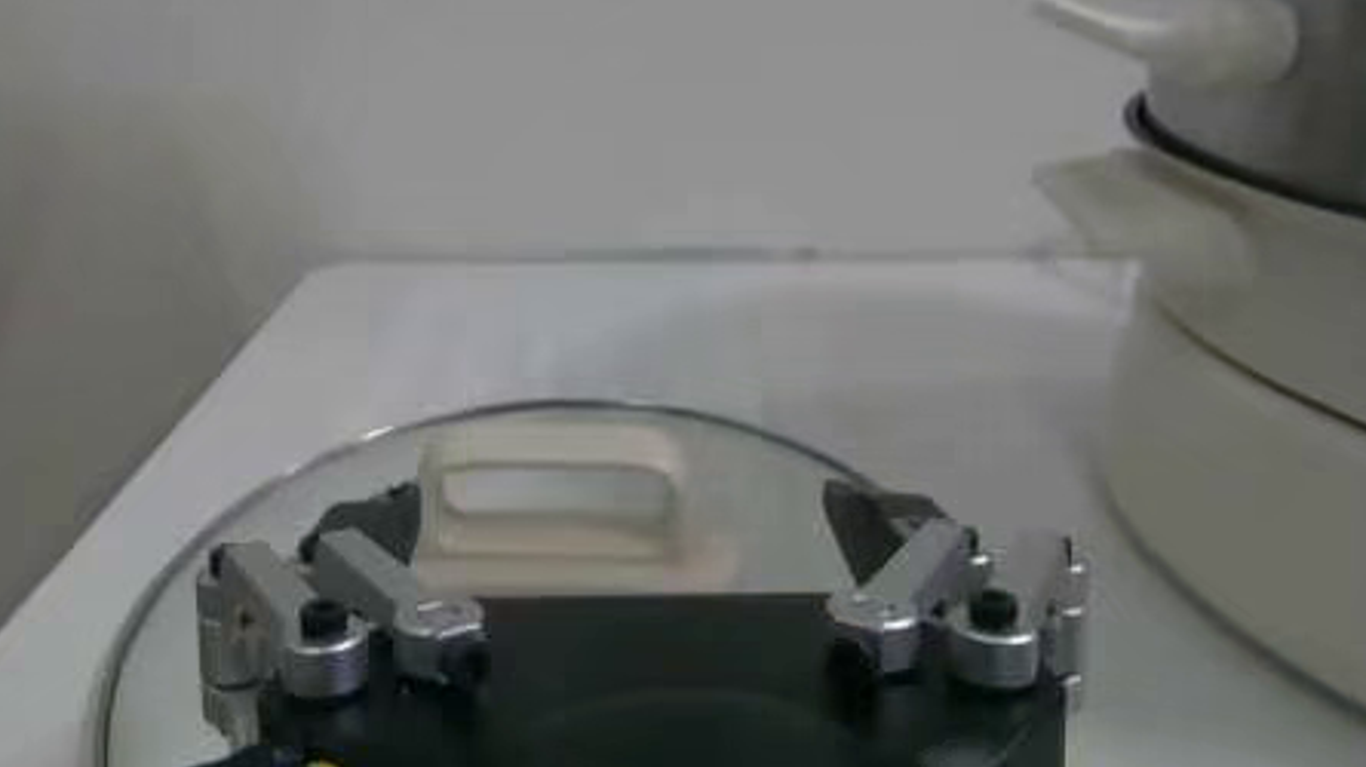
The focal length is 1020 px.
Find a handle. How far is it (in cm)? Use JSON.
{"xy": [1210, 38], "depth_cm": 27.3}
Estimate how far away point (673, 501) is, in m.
0.318
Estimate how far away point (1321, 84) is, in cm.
25.8
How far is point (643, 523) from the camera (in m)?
0.329
